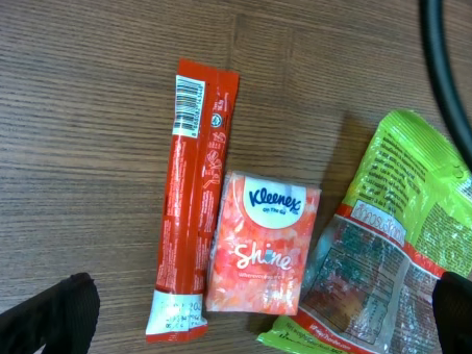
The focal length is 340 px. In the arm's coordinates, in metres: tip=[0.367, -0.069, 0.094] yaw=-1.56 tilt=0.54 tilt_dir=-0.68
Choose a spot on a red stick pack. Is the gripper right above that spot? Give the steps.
Red stick pack: pixel (207, 85)
Going straight down, the gripper lands at: (203, 224)
Error right in the picture ≈ 0.003 m
Error up in the picture ≈ 0.076 m
Picture right, in the arm's axes = (cos(yaw), sin(yaw)) = (cos(-1.56), sin(-1.56)) = (0.011, -1.000)
Picture up, in the arm's axes = (-sin(yaw), cos(yaw)) = (1.000, 0.011)
Move = error right × picture right + error up × picture up = 0.003 × (0.011, -1.000) + 0.076 × (1.000, 0.011) = (0.076, -0.002) m
New position = tip + move = (0.367, -0.069) + (0.076, -0.002) = (0.443, -0.071) m
Distance to move = √(0.076² + (-0.002)²) = 0.076 m
Lined up (within 0.02 m)? 0.076 ≥ 0.02, so no
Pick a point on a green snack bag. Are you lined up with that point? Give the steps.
Green snack bag: pixel (402, 233)
Going straight down, the gripper lands at: (203, 224)
Error right in the picture ≈ 0.129 m
Error up in the picture ≈ -0.012 m
Picture right, in the arm's axes = (cos(yaw), sin(yaw)) = (cos(-1.56), sin(-1.56)) = (0.011, -1.000)
Picture up, in the arm's axes = (-sin(yaw), cos(yaw)) = (1.000, 0.011)
Move = error right × picture right + error up × picture up = 0.129 × (0.011, -1.000) + (-0.012) × (1.000, 0.011) = (-0.011, -0.129) m
New position = tip + move = (0.367, -0.069) + (-0.011, -0.129) = (0.356, -0.198) m
Distance to move = √((-0.011)² + (-0.129)²) = 0.129 m
Lined up (within 0.02 m)? 0.129 ≥ 0.02, so no
